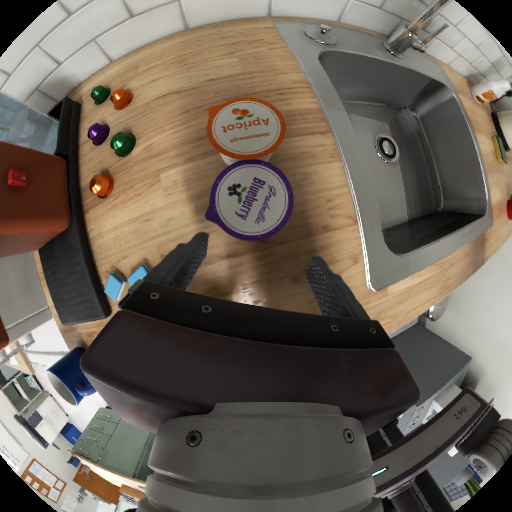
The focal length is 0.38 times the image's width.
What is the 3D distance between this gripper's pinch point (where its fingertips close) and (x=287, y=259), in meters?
0.06

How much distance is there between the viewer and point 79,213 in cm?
19.4

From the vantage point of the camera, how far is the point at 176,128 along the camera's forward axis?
19.8cm

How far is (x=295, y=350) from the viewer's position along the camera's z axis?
0.184 feet

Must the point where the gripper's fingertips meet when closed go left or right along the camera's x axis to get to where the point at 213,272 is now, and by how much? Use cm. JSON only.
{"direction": "left", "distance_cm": 5.4}

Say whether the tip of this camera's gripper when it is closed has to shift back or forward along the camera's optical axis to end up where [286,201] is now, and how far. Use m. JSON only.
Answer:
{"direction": "back", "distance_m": 0.031}

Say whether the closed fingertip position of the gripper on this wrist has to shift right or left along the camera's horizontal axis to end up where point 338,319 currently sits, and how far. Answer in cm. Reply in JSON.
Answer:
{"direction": "right", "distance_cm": 3.2}

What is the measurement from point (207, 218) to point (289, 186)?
0.07 metres

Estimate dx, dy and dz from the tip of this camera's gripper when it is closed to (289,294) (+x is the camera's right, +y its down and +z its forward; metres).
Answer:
(0.038, 0.048, 0.052)

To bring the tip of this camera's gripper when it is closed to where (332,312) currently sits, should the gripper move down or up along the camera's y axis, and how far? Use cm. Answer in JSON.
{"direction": "down", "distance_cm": 3.9}

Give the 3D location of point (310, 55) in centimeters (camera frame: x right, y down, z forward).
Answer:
(8.6, -31.6, 18.2)

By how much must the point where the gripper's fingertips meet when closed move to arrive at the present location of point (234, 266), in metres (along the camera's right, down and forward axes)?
(-0.029, 0.013, 0.043)

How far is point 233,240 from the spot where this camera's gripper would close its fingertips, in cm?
5.1

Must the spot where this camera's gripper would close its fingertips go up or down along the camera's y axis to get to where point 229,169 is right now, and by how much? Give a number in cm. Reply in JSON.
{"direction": "up", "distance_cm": 7.0}

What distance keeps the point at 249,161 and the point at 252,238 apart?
6.4cm

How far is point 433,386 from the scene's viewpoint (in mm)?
668

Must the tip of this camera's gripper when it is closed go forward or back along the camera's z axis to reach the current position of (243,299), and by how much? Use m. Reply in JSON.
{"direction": "forward", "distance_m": 0.050}

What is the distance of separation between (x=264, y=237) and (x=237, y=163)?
6.6 cm

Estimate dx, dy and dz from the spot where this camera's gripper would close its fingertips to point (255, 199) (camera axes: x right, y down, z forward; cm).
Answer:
(-0.4, -4.5, -3.3)

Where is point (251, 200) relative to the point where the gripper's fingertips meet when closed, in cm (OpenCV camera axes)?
(-0.7, -4.4, -3.3)
